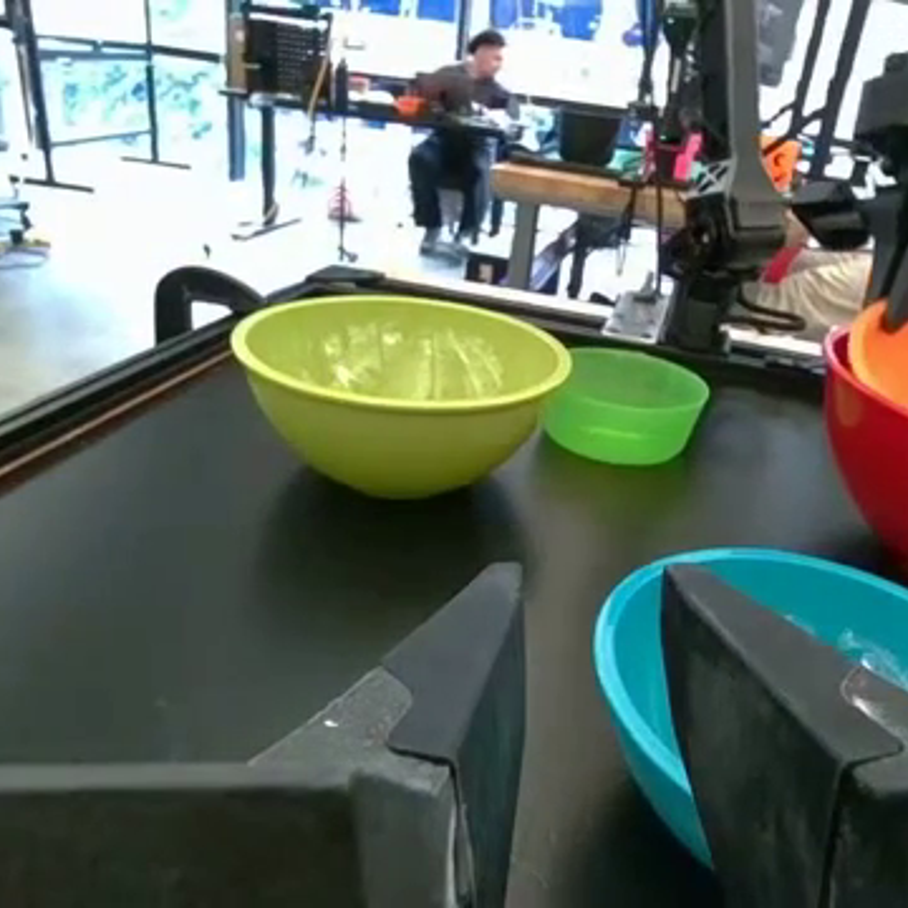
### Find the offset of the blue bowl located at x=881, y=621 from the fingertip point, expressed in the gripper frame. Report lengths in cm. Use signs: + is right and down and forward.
13.3, 11.5, 18.3

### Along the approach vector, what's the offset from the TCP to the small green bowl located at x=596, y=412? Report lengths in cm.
40.9

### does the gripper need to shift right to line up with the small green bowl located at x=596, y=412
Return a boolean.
true

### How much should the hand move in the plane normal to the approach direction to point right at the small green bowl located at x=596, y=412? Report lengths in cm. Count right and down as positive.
4.0, 9.8

